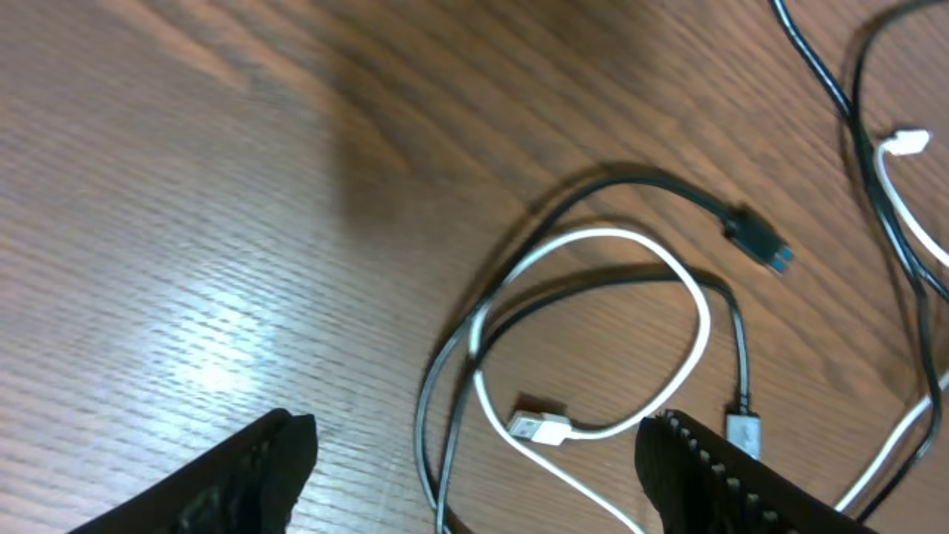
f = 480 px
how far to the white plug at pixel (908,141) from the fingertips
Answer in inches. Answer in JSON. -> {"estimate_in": 10.5}
